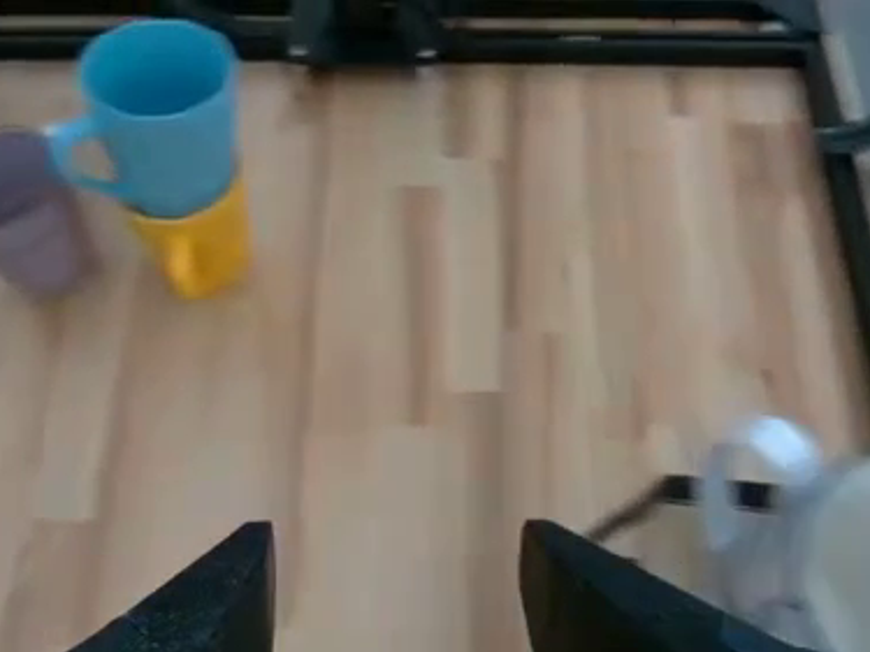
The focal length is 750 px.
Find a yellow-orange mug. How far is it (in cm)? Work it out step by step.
Location: (198, 240)
Endpoints: (153, 261), (250, 228)
Span in the image = sqrt((250 - 153)^2 + (261 - 228)^2) = 102 px
Actual span: about 7.2 cm
Distance = focal length * actual span / span in the image = 750 * 7.2 / 102 = 52.9 cm
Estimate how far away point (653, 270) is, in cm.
55.7
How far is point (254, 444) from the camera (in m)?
0.518
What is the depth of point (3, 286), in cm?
57.5
